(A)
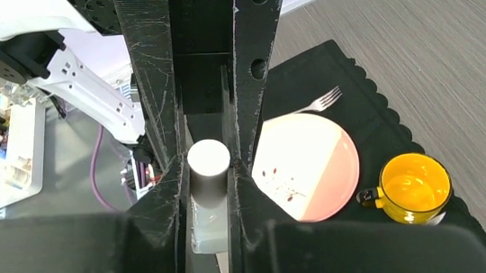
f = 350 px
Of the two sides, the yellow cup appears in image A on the right.
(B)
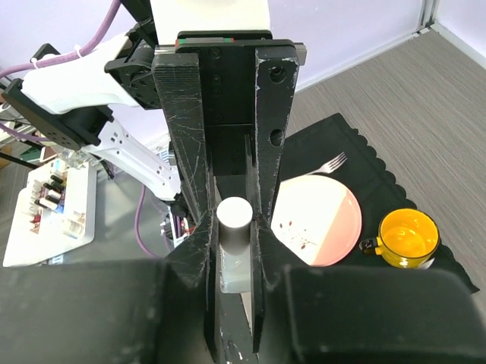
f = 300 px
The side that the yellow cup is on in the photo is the right.
